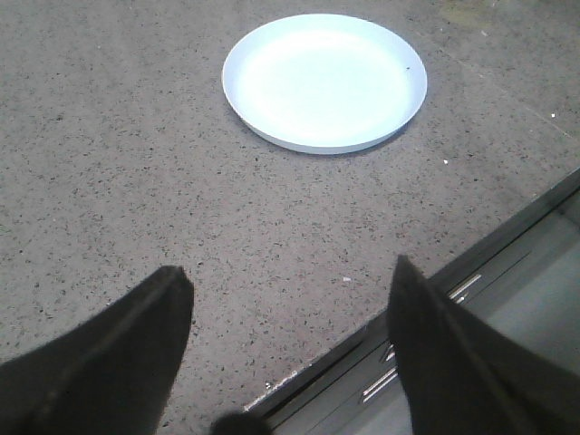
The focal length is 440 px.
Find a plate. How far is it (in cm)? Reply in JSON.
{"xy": [323, 83], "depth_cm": 41.9}
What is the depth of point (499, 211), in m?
0.338
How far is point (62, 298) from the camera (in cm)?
29.7
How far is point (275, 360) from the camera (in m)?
0.273
